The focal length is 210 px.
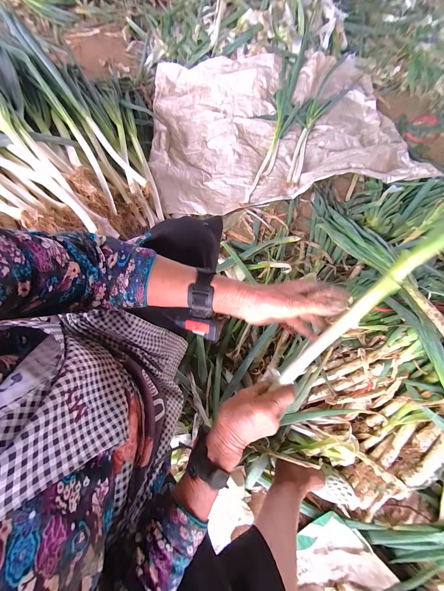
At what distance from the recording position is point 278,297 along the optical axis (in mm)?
272

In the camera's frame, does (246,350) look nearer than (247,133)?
Yes

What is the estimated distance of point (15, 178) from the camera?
633 millimetres

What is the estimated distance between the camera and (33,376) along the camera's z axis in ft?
0.60

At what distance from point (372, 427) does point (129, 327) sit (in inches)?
30.63

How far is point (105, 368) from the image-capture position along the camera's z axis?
0.28 m

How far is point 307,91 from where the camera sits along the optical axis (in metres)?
1.04

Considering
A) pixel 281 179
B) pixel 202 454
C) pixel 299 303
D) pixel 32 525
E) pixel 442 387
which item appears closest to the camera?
pixel 32 525

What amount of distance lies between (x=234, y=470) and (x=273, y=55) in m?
1.68

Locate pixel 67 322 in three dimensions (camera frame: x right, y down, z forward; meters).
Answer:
(-0.259, 0.046, 0.356)

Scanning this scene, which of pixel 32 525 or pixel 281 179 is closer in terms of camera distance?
pixel 32 525

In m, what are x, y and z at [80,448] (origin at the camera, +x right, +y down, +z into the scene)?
(-0.135, 0.147, 0.202)

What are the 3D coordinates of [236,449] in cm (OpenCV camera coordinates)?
(2.1, 22.7, 31.1)

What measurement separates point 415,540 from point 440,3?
249.6cm

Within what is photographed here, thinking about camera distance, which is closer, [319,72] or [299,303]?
[299,303]

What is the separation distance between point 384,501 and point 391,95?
1948mm

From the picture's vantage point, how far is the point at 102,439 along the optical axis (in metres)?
0.22

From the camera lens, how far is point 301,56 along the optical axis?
0.97 meters

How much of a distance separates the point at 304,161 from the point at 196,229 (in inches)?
37.84

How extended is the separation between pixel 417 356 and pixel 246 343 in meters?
0.51

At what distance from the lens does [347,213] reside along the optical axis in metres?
0.92

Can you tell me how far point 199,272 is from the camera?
29.7 cm

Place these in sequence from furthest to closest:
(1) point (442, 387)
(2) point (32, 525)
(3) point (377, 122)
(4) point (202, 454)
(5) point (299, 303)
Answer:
1. (3) point (377, 122)
2. (1) point (442, 387)
3. (4) point (202, 454)
4. (5) point (299, 303)
5. (2) point (32, 525)
